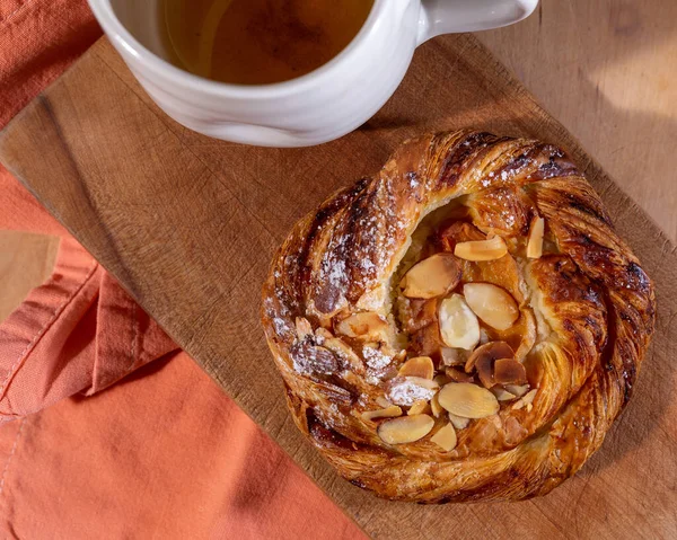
the sliced almond located at (431, 276)_width (metres): 0.01
width (the flaky pastry crust located at (546, 334)) (metres): 0.11
the sliced almond located at (431, 276) major axis length (metres): 0.02
